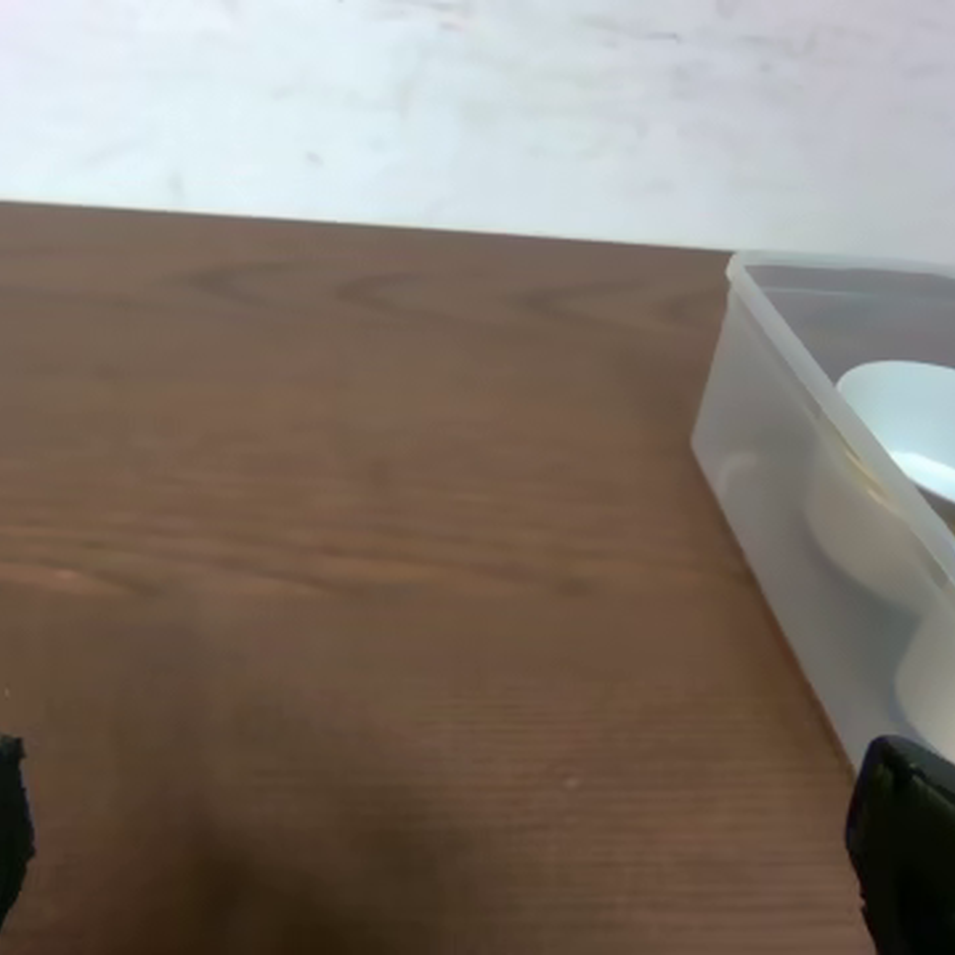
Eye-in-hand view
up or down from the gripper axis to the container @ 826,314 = down
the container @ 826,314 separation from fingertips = 14.2 inches
